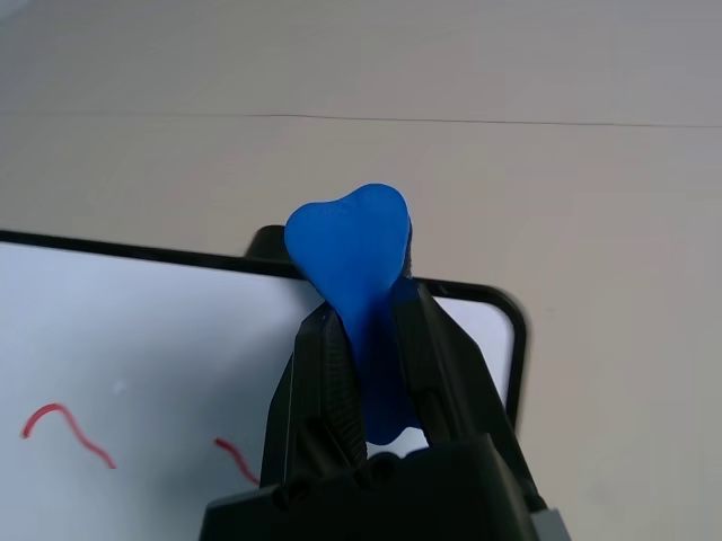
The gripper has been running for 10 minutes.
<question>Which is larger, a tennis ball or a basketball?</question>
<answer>A basketball</answer>
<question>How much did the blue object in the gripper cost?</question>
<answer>Can't tell from the photo</answer>
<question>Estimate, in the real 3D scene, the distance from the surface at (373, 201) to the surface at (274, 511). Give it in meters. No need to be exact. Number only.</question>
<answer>0.08</answer>
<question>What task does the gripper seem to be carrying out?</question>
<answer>It seems to be using a soft blue object to wipe red marks off a whiteboard.</answer>
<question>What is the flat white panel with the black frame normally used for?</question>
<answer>Writing and drawing with markers</answer>
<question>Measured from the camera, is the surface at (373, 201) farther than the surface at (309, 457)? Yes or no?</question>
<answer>yes</answer>
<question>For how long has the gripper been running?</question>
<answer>10 minutes</answer>
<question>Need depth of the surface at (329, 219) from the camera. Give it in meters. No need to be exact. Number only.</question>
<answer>0.13</answer>
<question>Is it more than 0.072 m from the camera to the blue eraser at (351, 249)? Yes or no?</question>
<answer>yes</answer>
